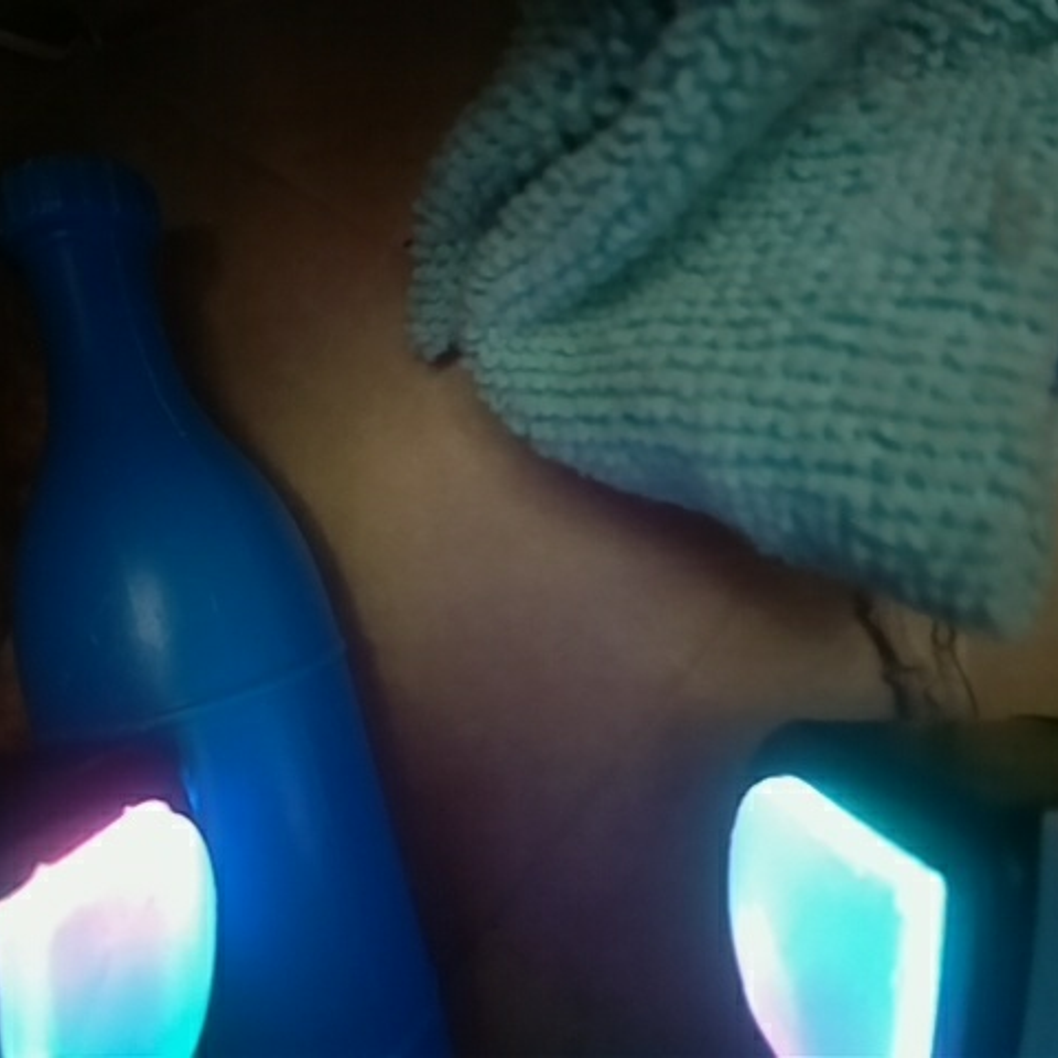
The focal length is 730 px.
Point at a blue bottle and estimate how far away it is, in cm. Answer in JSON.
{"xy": [184, 640], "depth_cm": 7.7}
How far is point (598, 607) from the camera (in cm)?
9.7
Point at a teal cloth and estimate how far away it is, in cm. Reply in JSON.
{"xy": [805, 289], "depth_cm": 5.9}
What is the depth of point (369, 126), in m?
0.103
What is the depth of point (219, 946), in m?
0.077
